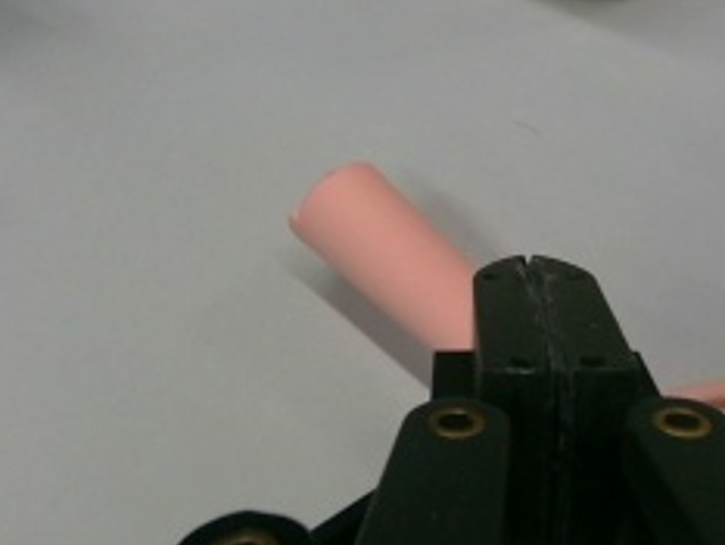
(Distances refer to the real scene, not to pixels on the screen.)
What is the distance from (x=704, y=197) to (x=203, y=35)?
8.50 inches

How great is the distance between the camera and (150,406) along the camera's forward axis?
0.691ft

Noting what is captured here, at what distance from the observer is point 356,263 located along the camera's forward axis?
0.610 ft

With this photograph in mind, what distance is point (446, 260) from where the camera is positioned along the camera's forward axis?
0.179 meters

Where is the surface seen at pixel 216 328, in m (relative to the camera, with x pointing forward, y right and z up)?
(0.219, -0.044, -0.017)

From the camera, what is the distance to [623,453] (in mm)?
67

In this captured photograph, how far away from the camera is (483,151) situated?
22.6 centimetres

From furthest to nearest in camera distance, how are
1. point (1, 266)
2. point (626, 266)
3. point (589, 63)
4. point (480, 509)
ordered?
point (1, 266)
point (589, 63)
point (626, 266)
point (480, 509)

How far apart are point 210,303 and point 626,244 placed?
13.1cm

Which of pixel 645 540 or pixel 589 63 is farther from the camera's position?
pixel 589 63

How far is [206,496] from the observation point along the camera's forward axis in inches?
7.49

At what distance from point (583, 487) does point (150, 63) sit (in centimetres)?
27.5

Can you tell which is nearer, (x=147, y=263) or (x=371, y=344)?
(x=371, y=344)

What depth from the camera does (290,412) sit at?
196 millimetres

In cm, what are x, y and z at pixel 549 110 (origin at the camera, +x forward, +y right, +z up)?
(22.8, 6.5, 5.6)

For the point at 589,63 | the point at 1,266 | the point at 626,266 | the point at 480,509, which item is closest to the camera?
the point at 480,509

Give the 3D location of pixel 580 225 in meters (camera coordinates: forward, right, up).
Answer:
(0.200, 0.067, 0.014)

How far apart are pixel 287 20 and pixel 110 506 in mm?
198

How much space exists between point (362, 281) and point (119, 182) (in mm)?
123

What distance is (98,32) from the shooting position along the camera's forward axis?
0.321 m

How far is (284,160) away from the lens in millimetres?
249

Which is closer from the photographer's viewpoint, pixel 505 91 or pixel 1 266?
pixel 505 91

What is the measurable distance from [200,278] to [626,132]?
148 mm
